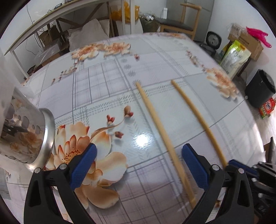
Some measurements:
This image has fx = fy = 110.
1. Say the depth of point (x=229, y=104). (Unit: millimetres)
146
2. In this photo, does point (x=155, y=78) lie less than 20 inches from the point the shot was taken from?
Yep
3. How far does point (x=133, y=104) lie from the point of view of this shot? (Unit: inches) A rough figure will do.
6
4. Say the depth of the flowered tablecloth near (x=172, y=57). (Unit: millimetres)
206
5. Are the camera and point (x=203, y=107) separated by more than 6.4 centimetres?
Yep
